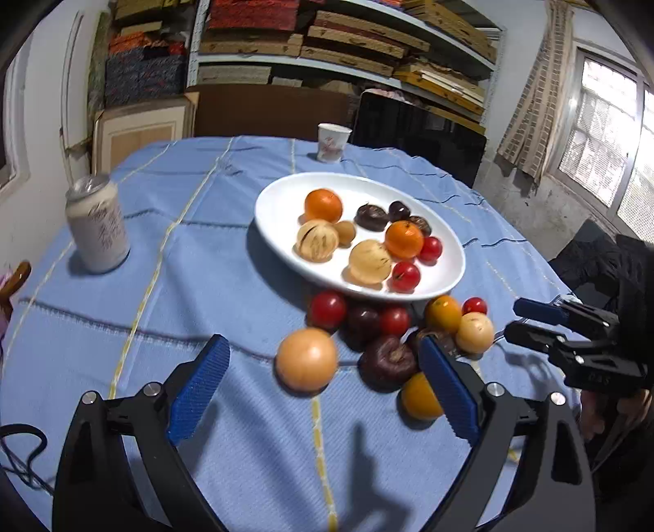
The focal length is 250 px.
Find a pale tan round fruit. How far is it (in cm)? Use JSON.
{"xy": [307, 358], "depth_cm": 15.2}
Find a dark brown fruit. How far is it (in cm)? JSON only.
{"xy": [386, 361], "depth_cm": 16.8}
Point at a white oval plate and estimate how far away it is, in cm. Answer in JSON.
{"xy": [285, 188], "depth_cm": 31.8}
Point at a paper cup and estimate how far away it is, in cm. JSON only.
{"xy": [333, 141], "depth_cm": 48.7}
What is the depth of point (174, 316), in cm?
18.0
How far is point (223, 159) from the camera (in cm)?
44.7
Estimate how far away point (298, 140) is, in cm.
61.6
